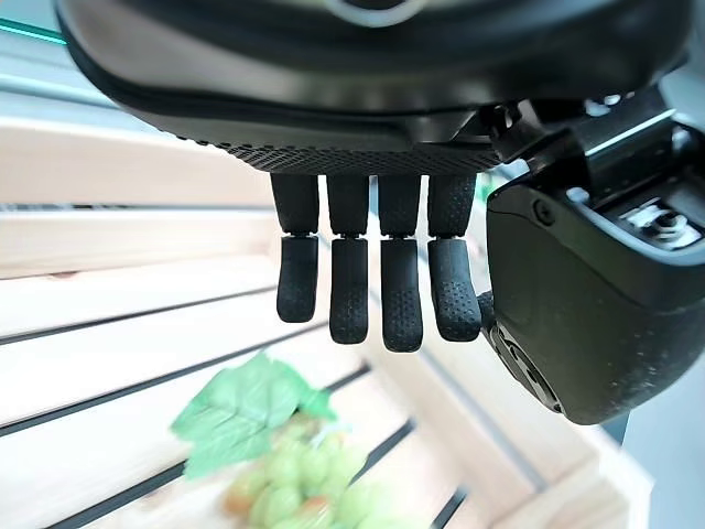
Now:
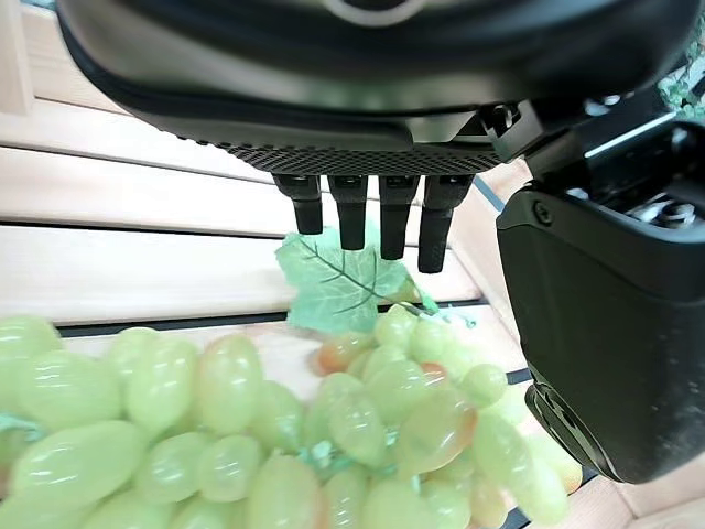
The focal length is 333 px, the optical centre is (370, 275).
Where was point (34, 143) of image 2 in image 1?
out of view
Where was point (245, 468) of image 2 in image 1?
out of view
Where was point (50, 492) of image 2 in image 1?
out of view
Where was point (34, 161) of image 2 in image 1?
out of view
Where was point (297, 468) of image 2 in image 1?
out of view
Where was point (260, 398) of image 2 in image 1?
out of view
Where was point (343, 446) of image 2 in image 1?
out of view
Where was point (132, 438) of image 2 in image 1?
out of view
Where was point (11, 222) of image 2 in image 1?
out of view
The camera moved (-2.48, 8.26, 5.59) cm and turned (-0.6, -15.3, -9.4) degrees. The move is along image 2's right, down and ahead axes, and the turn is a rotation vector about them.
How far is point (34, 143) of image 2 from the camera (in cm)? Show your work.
In image 1: out of view, so can't triangulate
Depth by eye ≈ 20.3 cm
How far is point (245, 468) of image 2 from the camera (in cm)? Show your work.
In image 1: out of view, so can't triangulate
Depth by eye ≈ 9.7 cm
